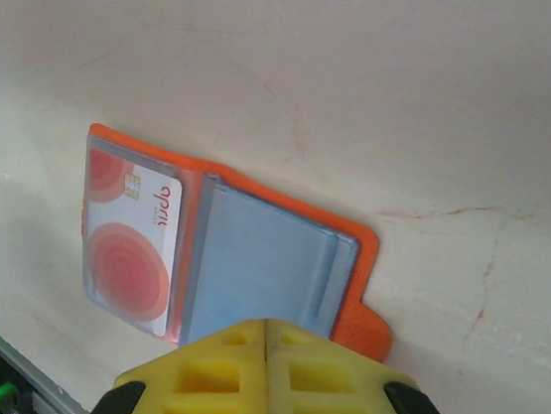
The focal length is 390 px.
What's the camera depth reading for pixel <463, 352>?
~13.3 cm
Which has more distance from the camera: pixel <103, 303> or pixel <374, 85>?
Pixel <103, 303>
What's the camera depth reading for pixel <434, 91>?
~11.8 cm
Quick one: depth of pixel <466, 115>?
~11.6 cm
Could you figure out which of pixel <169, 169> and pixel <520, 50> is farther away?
Pixel <169, 169>
